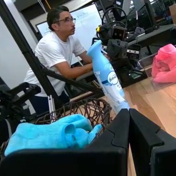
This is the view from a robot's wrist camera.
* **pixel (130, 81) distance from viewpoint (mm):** 744
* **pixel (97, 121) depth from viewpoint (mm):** 457
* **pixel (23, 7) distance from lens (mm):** 3496
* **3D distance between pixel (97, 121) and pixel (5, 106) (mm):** 455
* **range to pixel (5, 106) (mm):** 725
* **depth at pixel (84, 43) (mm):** 3053
